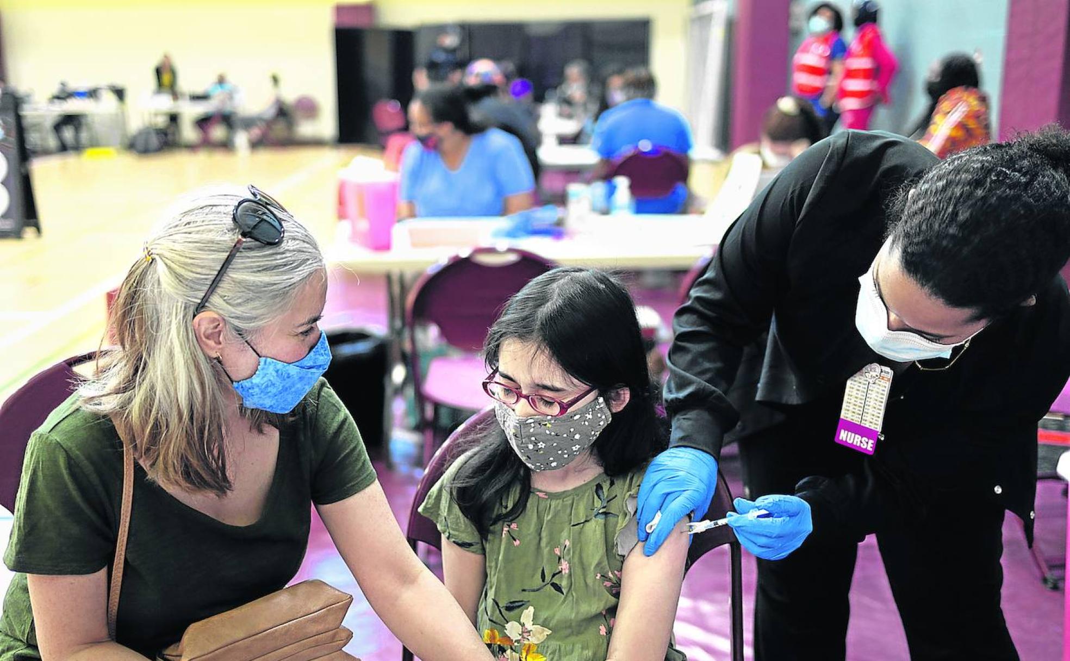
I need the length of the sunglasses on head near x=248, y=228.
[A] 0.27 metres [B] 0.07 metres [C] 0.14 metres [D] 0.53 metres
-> C
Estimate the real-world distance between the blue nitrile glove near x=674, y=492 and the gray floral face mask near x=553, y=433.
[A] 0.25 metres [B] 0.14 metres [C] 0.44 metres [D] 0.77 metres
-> B
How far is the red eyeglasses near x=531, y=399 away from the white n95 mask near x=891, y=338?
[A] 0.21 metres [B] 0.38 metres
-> B
